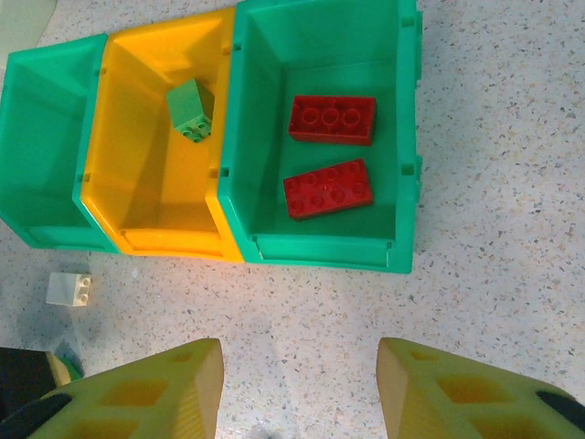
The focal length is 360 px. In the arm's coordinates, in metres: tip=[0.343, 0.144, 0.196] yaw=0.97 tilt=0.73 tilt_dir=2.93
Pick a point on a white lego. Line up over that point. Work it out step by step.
White lego: at (68, 287)
Where the gripper would land: (379, 316)
Gap right in the picture ~ -0.298 m
Gap up in the picture ~ 0.025 m
Picture right, in the arm's axes = (cos(yaw), sin(yaw)) = (cos(0.97), sin(0.97)) = (0.565, 0.825)
Picture up, in the arm's axes = (-sin(yaw), cos(yaw)) = (-0.825, 0.565)
Move = gap right * picture right + gap up * picture up = -0.298 * (0.565, 0.825) + 0.025 * (-0.825, 0.565) = (-0.189, -0.232) m
Goal = tip + move = (0.343, 0.144) + (-0.189, -0.232) = (0.154, -0.088) m
Length of the move = sqrt((-0.189)**2 + (-0.232)**2) = 0.299 m
Lined up before moving (within 0.02 m)? 0.299 >= 0.02, so no
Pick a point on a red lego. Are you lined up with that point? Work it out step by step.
Red lego: at (335, 187)
Where the gripper would land: (379, 316)
Gap right in the picture ~ -0.024 m
Gap up in the picture ~ 0.093 m
Picture right, in the arm's axes = (cos(yaw), sin(yaw)) = (cos(0.97), sin(0.97)) = (0.565, 0.825)
Picture up, in the arm's axes = (-sin(yaw), cos(yaw)) = (-0.825, 0.565)
Move = gap right * picture right + gap up * picture up = -0.024 * (0.565, 0.825) + 0.093 * (-0.825, 0.565) = (-0.090, 0.033) m
Goal = tip + move = (0.343, 0.144) + (-0.090, 0.033) = (0.253, 0.177) m
Length of the move = sqrt((-0.090)**2 + 0.033**2) = 0.096 m
Lined up (within 0.02 m)? 0.096 >= 0.02, so no
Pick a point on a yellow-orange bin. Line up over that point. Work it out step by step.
Yellow-orange bin: at (149, 191)
Where the gripper would land: (379, 316)
Gap right in the picture ~ -0.198 m
Gap up in the picture ~ 0.110 m
Picture right, in the arm's axes = (cos(yaw), sin(yaw)) = (cos(0.97), sin(0.97)) = (0.565, 0.825)
Picture up, in the arm's axes = (-sin(yaw), cos(yaw)) = (-0.825, 0.565)
Move = gap right * picture right + gap up * picture up = -0.198 * (0.565, 0.825) + 0.110 * (-0.825, 0.565) = (-0.203, -0.101) m
Goal = tip + move = (0.343, 0.144) + (-0.203, -0.101) = (0.140, 0.043) m
Length of the move = sqrt((-0.203)**2 + (-0.101)**2) = 0.227 m
Lined up before moving (within 0.02 m)? 0.227 >= 0.02, so no
